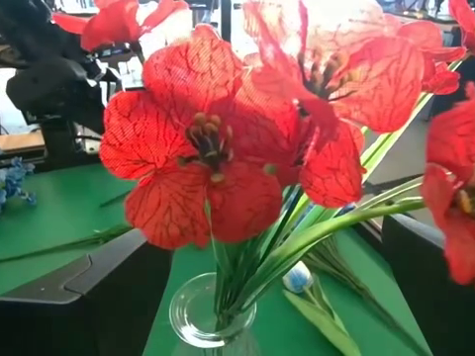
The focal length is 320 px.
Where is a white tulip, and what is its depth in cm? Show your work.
Position in the image: (299, 278)
Opposite edges: (288, 289), (308, 269)
Span in the image = √((308 - 288)² + (289 - 269)²) = 28 px
Real span ≈ 3.0 cm
Distance = focal length × real span / span in the image = 320 × 3.0 / 28 = 34.3 cm
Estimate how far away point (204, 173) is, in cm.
7.0
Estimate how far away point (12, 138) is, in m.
0.63
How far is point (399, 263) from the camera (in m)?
0.10
